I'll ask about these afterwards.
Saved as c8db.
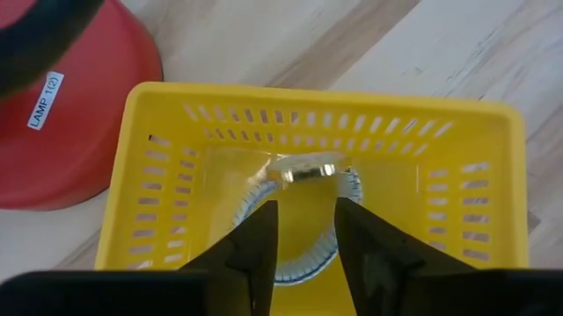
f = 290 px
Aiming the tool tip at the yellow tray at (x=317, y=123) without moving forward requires 0.5 cm right and 2.8 cm up.
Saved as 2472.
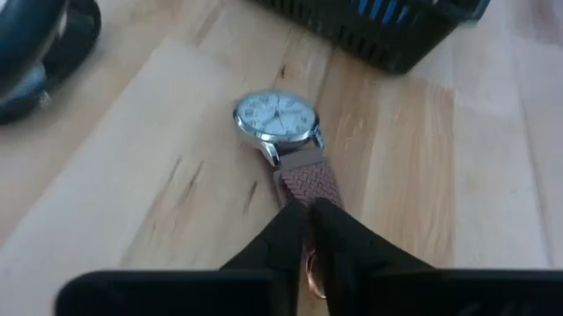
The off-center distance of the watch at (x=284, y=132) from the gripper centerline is 1.0 cm left.
